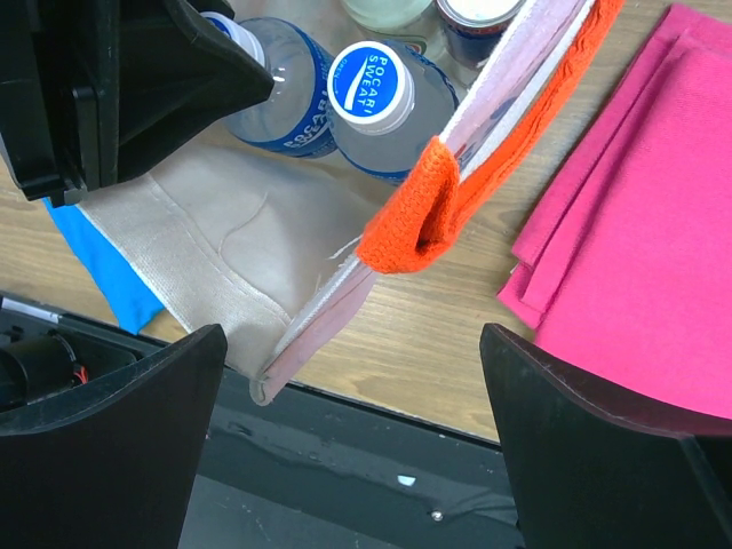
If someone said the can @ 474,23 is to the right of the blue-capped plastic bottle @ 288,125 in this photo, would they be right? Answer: yes
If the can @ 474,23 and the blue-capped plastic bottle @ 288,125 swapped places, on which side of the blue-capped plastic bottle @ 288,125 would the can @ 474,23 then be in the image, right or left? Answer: left
